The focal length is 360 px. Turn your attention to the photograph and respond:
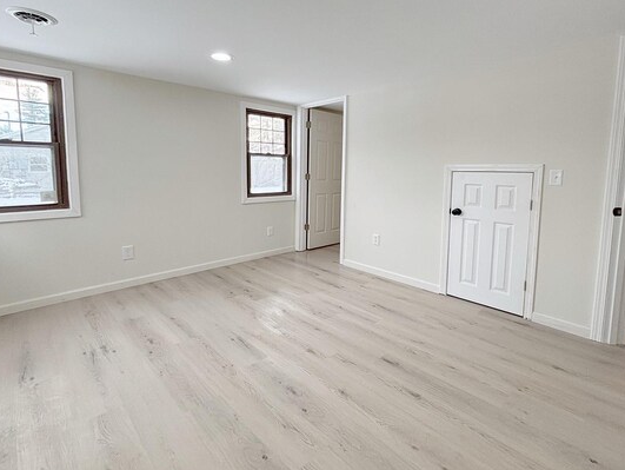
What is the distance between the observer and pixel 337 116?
563cm

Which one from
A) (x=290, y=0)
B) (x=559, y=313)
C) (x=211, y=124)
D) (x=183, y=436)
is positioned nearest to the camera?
(x=183, y=436)

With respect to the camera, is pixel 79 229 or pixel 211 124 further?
pixel 211 124

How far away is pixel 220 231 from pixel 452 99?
306 cm

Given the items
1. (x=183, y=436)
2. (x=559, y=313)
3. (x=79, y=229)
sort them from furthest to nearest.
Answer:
(x=79, y=229) → (x=559, y=313) → (x=183, y=436)

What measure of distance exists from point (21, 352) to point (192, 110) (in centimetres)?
284

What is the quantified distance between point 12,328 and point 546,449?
3668 millimetres

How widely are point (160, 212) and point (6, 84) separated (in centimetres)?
164

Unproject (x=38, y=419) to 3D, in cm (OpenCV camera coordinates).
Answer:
(-136, 92, 186)

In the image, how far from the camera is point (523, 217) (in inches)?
117

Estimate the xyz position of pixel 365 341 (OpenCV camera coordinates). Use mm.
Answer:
(398, 786, 2667)

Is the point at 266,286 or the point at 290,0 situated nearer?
the point at 290,0

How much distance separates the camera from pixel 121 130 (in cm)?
370

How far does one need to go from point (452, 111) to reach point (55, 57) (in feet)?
11.6

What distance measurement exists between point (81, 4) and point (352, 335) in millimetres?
2733

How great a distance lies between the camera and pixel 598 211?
256 centimetres

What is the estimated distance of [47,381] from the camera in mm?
2197

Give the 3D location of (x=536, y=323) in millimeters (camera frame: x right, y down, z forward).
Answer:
(1875, 738, 2941)

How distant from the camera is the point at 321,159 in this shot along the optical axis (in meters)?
5.55

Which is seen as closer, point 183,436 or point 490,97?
point 183,436

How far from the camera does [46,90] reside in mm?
3298

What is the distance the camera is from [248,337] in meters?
2.73

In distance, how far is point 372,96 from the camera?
163 inches
